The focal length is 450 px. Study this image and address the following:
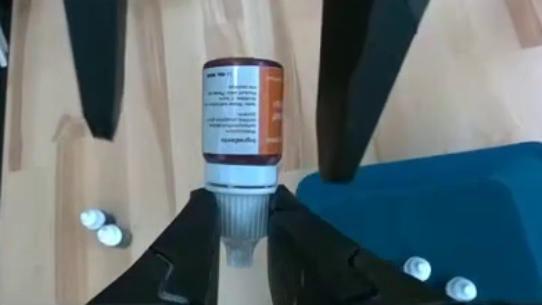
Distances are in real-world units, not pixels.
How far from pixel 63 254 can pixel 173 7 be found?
0.280m

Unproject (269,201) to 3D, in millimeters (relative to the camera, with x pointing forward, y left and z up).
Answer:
(102, 1, -11)

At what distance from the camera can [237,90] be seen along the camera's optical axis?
97 millimetres

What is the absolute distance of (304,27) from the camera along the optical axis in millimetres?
458

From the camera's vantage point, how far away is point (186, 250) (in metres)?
0.074

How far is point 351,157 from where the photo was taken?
0.103 metres

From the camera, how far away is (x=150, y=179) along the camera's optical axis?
16.72 inches

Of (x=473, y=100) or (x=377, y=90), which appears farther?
(x=473, y=100)

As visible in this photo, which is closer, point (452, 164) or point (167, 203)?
point (452, 164)

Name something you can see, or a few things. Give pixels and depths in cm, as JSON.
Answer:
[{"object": "single blue tray", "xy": [516, 211], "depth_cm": 39.2}]

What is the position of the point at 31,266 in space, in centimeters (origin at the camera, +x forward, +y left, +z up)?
(40.9, 23.0, -11.1)

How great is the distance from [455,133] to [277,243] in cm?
36.1

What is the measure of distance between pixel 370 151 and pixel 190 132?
0.167 meters

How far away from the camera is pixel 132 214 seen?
416 millimetres

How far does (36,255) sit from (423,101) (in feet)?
1.274

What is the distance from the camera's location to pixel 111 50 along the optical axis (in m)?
0.077

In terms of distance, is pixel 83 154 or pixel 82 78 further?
pixel 83 154

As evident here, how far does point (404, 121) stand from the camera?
1.381 feet
